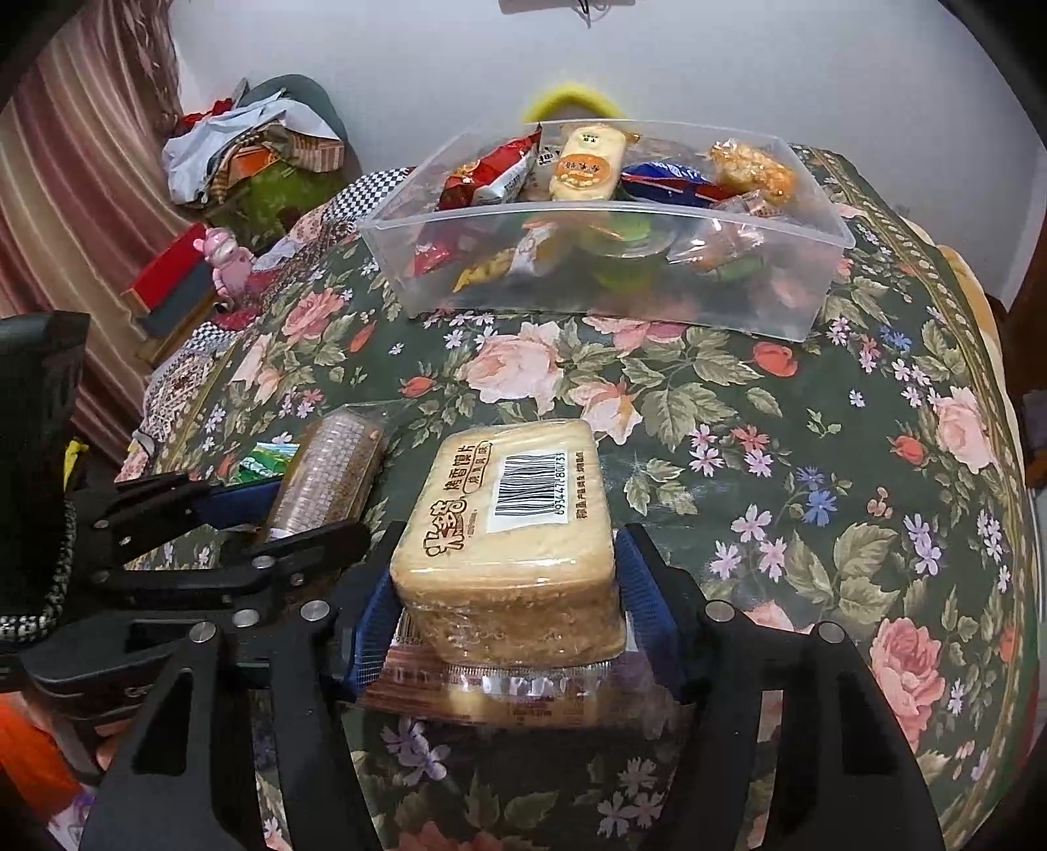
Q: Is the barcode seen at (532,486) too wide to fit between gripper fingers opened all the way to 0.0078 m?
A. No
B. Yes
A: B. Yes
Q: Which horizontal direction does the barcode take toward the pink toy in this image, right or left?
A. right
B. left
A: B. left
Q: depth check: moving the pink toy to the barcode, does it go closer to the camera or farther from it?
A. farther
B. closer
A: B. closer
